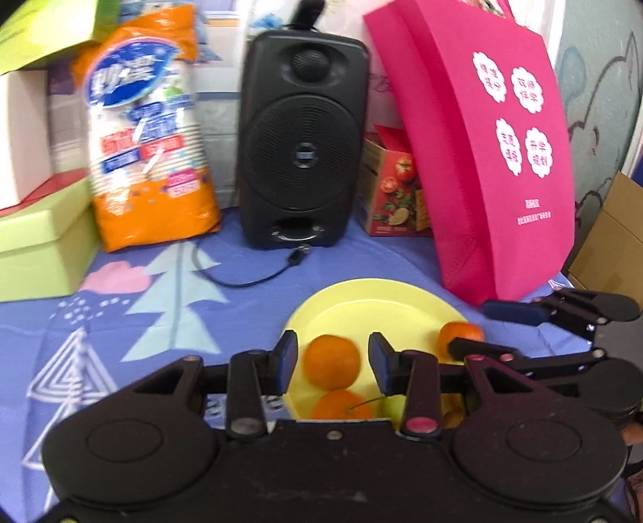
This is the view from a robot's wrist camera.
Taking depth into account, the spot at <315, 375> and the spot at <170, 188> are 235mm apart.
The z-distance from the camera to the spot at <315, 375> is 194mm.
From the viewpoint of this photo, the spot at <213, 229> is 323mm away.
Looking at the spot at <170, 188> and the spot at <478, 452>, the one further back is the spot at <170, 188>.
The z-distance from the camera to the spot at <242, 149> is 256mm.
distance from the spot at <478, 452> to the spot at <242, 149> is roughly 279mm
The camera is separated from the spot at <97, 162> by 223mm.
